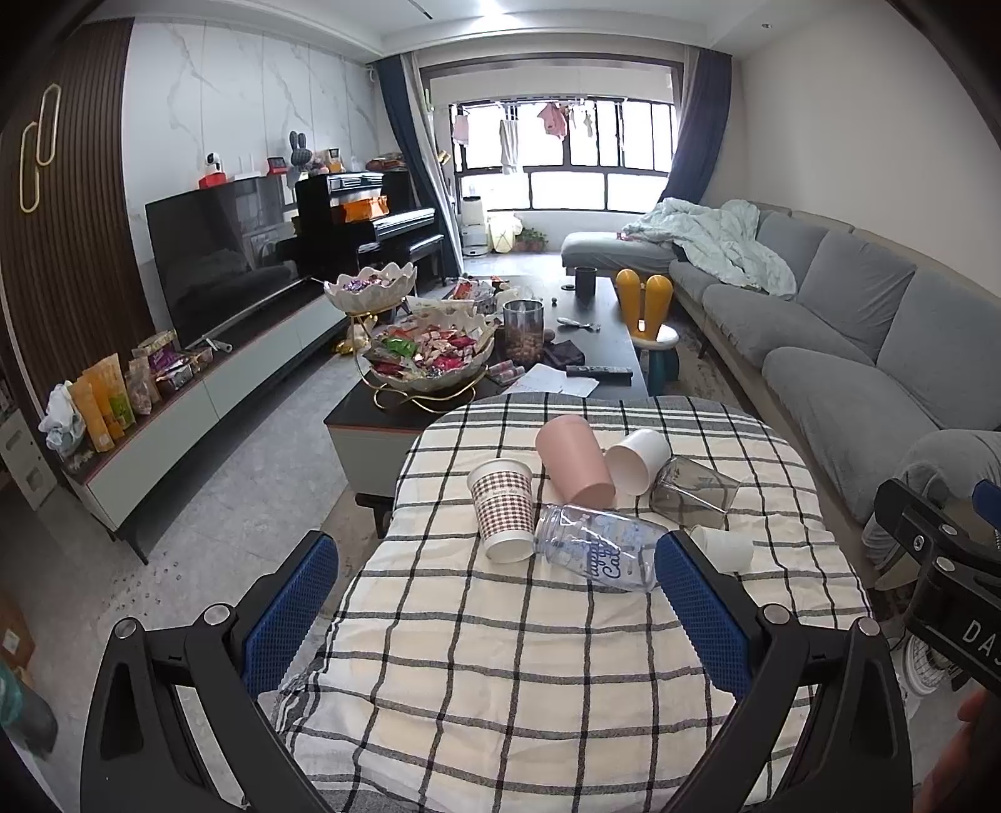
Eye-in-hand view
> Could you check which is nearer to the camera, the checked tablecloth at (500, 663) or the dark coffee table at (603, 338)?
Of the dark coffee table at (603, 338) and the checked tablecloth at (500, 663), the one nearer the lens is the checked tablecloth.
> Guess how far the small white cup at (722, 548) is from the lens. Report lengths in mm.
The small white cup at (722, 548) has a depth from the camera of 316 mm.
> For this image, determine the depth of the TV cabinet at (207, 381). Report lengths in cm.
Along the camera's viewing axis, the TV cabinet at (207, 381) is 118.7 cm out.
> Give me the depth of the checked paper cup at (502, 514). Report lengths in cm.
From the viewpoint of this photo, the checked paper cup at (502, 514) is 36.5 cm away.
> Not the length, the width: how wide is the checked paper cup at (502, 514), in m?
The span of the checked paper cup at (502, 514) from edge to edge is 0.060 m.
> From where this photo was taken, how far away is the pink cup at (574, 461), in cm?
Along the camera's viewing axis, the pink cup at (574, 461) is 41.8 cm out.
